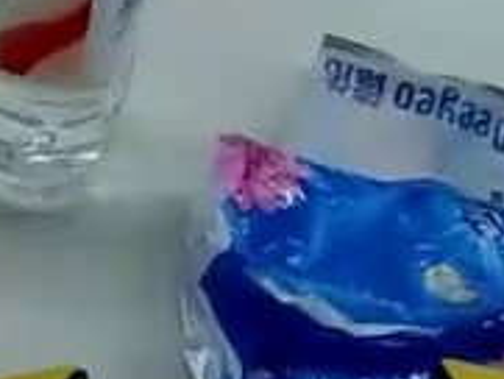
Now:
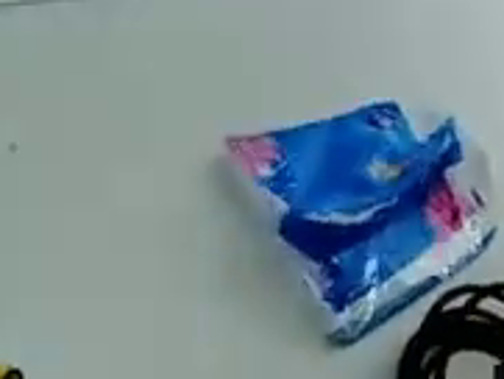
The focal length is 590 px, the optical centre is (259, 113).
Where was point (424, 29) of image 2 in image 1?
out of view
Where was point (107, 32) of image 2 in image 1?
out of view
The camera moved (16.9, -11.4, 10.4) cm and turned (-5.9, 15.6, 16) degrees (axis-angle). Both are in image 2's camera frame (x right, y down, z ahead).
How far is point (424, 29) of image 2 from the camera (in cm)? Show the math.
In image 1: out of view, so can't triangulate
Depth ≈ 44.2 cm
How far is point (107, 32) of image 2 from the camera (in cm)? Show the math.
In image 1: out of view, so can't triangulate
Depth ≈ 32.6 cm
